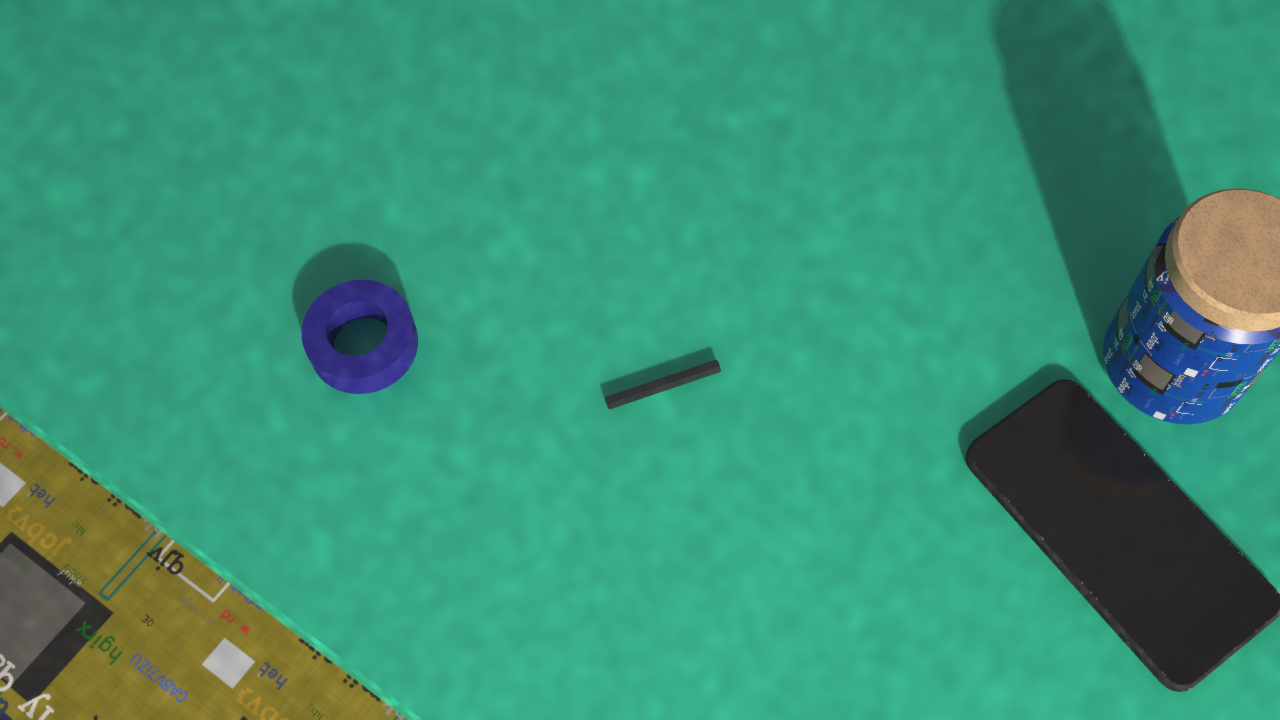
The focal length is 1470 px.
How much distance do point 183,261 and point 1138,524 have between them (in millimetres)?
517

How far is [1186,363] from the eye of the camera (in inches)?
27.10

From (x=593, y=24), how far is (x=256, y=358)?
280mm

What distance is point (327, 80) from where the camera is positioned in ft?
2.80

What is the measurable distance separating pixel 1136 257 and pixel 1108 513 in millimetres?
154

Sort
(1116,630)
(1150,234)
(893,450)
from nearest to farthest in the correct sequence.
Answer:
(1116,630) < (893,450) < (1150,234)

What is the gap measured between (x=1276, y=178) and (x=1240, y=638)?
270mm

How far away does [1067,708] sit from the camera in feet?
2.25

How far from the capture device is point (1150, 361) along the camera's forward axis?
70.7cm

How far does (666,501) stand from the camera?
28.89 inches

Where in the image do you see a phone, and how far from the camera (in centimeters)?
[1123,534], 71.3 centimeters

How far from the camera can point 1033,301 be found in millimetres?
779

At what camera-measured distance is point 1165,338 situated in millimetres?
686

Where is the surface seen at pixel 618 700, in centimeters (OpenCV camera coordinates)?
(-1.0, 16.0, 69.1)

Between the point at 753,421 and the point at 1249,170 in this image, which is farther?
the point at 1249,170

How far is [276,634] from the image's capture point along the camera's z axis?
1.55 metres

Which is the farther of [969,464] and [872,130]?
[872,130]

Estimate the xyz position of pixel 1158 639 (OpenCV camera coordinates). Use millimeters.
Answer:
(244, 131, 690)
